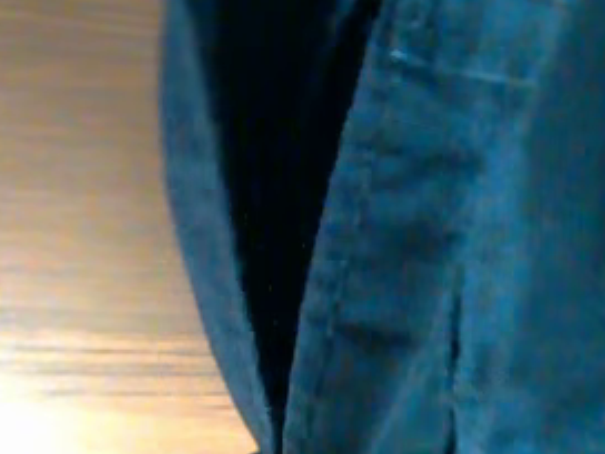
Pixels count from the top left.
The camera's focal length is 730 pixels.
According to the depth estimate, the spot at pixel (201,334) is 13.3 inches from the camera.
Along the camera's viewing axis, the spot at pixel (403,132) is 12.0 inches out.
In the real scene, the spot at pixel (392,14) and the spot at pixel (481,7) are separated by 1.4 inches, point to point.
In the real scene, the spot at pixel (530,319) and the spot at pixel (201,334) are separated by 5.9 inches, point to point.
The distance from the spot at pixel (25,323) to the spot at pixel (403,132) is 7.7 inches.
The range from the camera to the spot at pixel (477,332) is 12.5 inches.
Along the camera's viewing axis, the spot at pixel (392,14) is 11.7 inches out.
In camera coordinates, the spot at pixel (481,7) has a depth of 11.7 inches.
